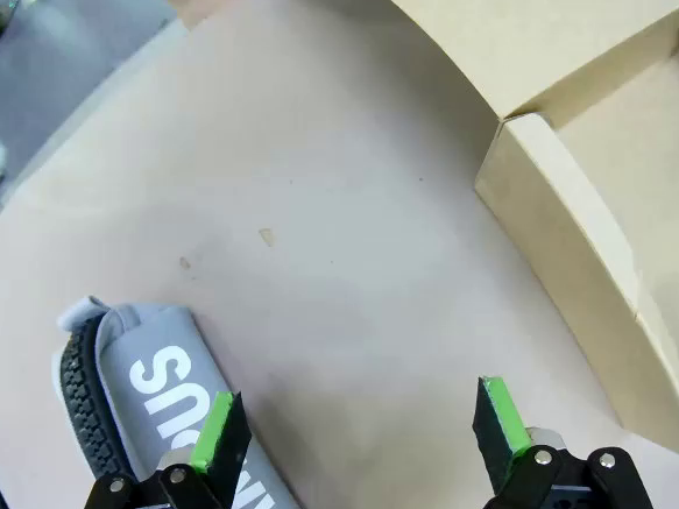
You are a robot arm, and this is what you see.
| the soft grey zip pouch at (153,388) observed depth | 8.4 inches |
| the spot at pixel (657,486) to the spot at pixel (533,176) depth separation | 1.1 inches |
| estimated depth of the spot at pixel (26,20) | 64.1 inches |
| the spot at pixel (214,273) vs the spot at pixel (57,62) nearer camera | the spot at pixel (214,273) |
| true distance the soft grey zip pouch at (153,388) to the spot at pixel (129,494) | 5.7 inches |
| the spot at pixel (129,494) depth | 3.2 inches |
